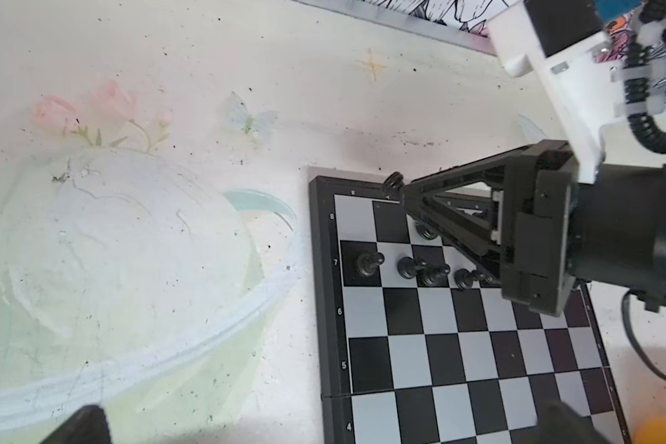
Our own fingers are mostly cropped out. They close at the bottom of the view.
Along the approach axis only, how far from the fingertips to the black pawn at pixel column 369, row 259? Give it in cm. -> 20.0 centimeters along the approach axis.
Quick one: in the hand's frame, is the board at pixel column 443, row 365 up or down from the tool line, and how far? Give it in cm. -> It's 16.7 centimeters down in the gripper's frame.
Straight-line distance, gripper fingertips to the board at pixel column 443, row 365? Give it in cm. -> It measures 25.2 centimeters.
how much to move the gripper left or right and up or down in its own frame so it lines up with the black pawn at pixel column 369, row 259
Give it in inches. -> You'd move 1.4 inches right and 4.0 inches down.
